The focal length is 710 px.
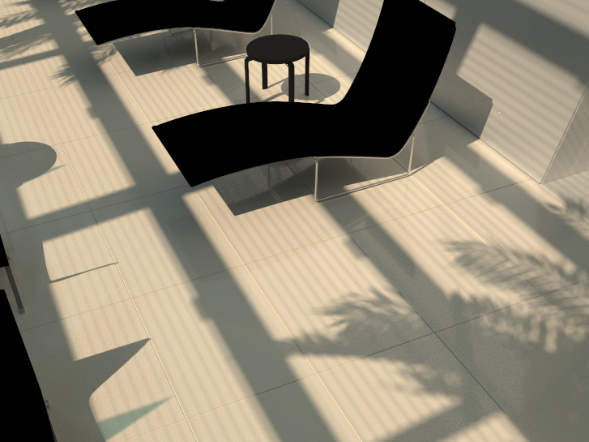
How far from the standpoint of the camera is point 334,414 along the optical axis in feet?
12.7

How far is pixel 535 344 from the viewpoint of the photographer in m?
4.34

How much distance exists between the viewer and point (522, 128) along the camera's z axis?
19.3ft

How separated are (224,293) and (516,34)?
10.3 ft

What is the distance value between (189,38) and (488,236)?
14.4 feet

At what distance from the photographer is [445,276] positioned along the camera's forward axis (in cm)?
486

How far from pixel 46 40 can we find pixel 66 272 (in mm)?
4184

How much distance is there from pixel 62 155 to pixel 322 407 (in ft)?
11.6

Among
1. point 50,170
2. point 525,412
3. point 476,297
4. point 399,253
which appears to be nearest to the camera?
point 525,412

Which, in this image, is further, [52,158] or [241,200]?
[52,158]

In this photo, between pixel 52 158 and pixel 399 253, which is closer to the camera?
pixel 399 253

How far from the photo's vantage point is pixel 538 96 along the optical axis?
5749 millimetres

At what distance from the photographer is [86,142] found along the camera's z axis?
20.9 ft

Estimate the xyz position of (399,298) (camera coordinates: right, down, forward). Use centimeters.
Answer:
(69, 51, 468)

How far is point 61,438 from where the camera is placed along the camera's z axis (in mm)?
3730

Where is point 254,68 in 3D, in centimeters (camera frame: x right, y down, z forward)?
(-41, -151, 750)

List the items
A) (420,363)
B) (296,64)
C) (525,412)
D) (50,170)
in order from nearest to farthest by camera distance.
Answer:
(525,412) < (420,363) < (50,170) < (296,64)

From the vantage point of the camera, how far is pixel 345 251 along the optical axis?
5.08 m

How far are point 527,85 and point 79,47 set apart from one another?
4.74m

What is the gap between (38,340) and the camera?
4.36 meters

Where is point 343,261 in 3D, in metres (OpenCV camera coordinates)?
(0.34, 0.29, 4.99)

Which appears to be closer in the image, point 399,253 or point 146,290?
point 146,290

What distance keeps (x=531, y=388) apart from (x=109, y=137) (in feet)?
13.7
